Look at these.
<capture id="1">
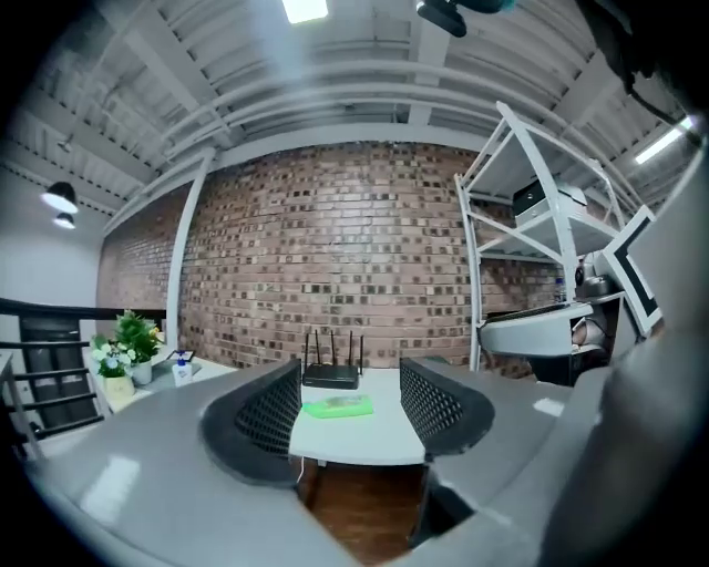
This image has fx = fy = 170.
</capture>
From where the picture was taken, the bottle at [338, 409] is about eighteen inches away.
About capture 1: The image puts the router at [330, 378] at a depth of twenty-six inches.
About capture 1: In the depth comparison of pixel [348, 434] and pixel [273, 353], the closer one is pixel [348, 434].
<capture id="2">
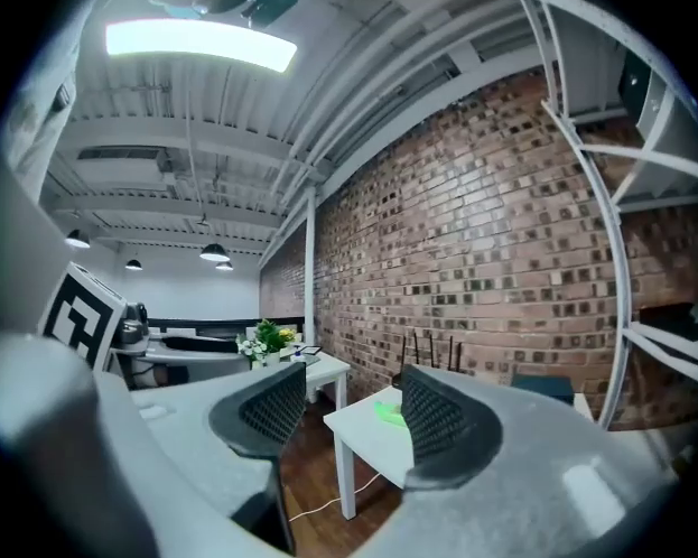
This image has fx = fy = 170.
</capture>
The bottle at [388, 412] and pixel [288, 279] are one hundred eight inches apart.
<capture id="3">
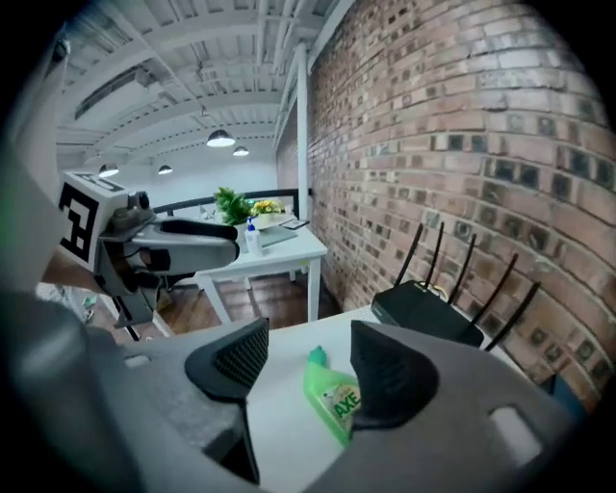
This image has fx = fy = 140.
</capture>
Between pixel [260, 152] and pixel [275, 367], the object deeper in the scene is pixel [260, 152].
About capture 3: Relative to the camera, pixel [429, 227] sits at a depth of fifteen inches.
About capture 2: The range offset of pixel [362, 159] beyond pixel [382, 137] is eight inches.
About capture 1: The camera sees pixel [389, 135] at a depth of forty-one inches.
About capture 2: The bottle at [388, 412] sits eighteen inches from the camera.
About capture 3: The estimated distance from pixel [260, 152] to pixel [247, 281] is one hundred ninety-one inches.
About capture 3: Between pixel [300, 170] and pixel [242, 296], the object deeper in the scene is pixel [242, 296].
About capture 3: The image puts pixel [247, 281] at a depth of fifty-nine inches.
